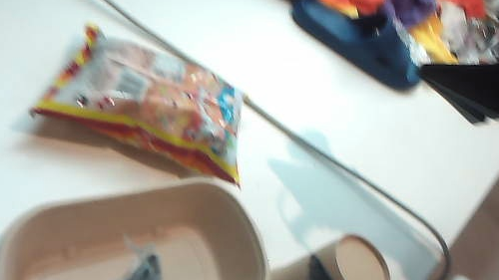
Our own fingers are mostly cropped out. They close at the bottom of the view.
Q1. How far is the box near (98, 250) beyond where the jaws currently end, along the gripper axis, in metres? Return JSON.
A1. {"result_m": 0.176}

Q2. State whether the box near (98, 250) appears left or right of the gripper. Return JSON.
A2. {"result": "left"}

